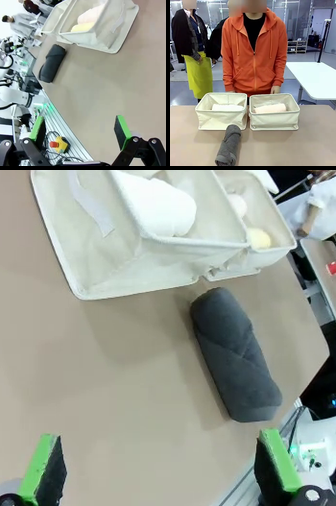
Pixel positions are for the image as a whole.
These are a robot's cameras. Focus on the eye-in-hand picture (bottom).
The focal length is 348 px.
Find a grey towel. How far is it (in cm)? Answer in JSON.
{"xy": [234, 353], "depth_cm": 51.3}
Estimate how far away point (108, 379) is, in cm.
41.6
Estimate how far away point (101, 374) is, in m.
0.41
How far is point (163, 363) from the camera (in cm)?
49.3
